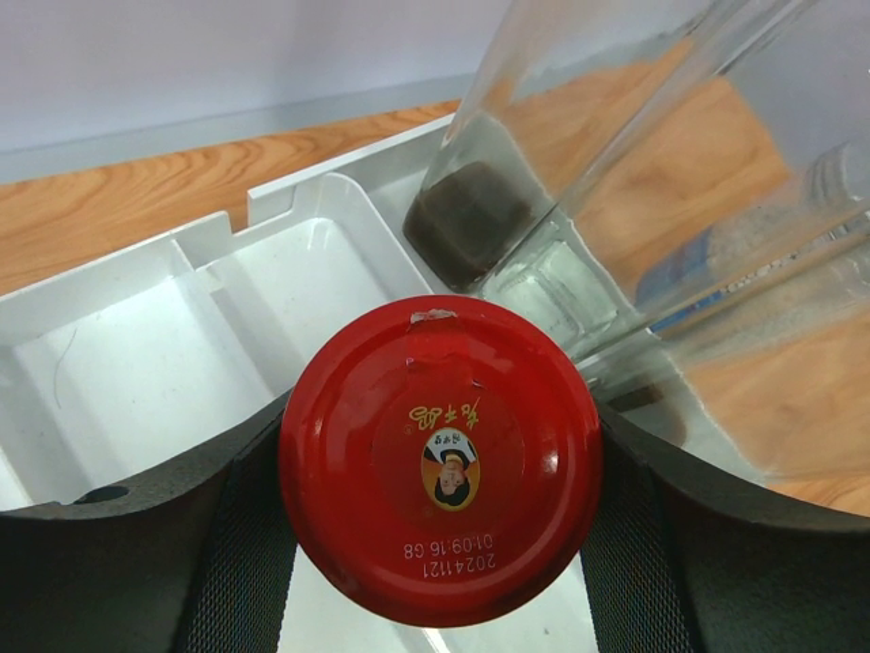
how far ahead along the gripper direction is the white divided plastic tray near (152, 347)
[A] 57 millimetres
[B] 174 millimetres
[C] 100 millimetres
A
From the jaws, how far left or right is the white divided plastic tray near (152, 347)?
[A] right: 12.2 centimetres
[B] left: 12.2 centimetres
B
